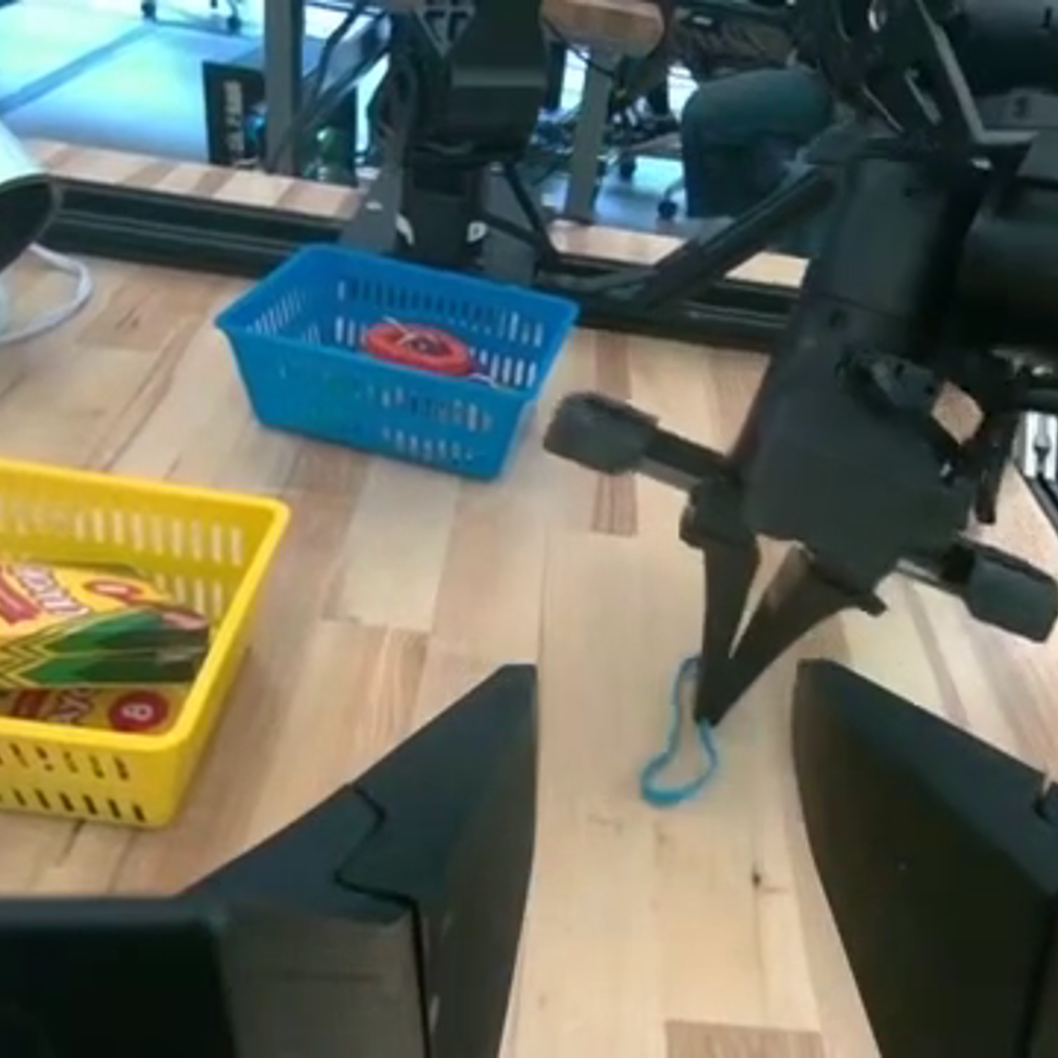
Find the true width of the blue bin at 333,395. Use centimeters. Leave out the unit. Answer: 16.7
